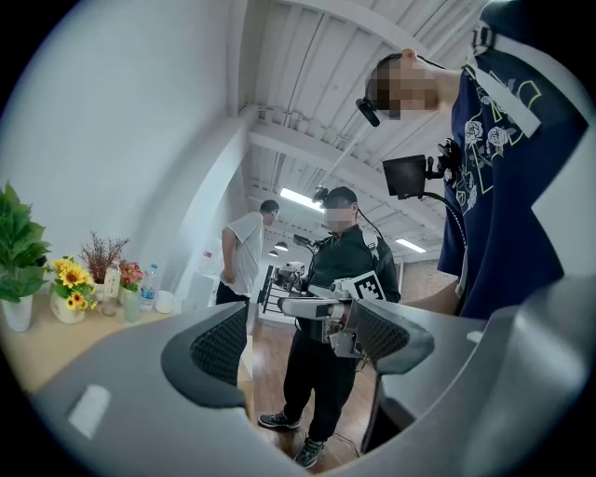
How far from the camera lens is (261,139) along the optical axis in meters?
1.716

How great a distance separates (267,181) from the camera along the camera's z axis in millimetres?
3279

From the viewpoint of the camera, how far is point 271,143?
1.752 metres

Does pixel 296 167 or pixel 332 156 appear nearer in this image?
pixel 332 156

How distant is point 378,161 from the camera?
205.2 centimetres

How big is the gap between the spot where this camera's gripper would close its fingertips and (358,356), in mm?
202

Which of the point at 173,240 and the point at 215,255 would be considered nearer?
the point at 173,240

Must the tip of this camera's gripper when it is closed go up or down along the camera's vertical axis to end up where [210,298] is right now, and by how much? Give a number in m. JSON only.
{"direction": "down", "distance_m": 0.720}

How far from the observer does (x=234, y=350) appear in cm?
6.5

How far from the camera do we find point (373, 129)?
1.584 meters

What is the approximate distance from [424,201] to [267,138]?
3259 millimetres

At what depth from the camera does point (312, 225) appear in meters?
4.586

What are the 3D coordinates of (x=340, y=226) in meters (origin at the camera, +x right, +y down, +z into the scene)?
(0.194, -0.049, 0.663)

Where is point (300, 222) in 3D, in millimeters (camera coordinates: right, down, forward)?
(3, -480, 4552)

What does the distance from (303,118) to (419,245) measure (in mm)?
4537

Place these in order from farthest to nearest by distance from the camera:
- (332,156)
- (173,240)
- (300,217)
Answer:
(300,217), (332,156), (173,240)

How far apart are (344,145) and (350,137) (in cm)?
18.0

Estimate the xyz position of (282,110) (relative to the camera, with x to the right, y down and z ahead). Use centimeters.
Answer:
(-24.9, -178.8, 158.1)

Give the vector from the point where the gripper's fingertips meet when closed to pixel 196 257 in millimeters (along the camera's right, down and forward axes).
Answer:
(-1126, 170, 1191)

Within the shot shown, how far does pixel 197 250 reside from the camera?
1307 mm

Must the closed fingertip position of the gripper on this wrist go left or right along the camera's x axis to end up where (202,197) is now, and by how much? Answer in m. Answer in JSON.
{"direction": "left", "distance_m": 0.921}

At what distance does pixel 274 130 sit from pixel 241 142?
54.6cm

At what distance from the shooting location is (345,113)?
1.467m

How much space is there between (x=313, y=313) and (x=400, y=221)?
3956 millimetres

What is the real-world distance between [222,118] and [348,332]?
6.840 ft

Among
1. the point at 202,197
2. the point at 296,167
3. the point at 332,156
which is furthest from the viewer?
the point at 296,167

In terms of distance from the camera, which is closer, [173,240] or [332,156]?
[173,240]
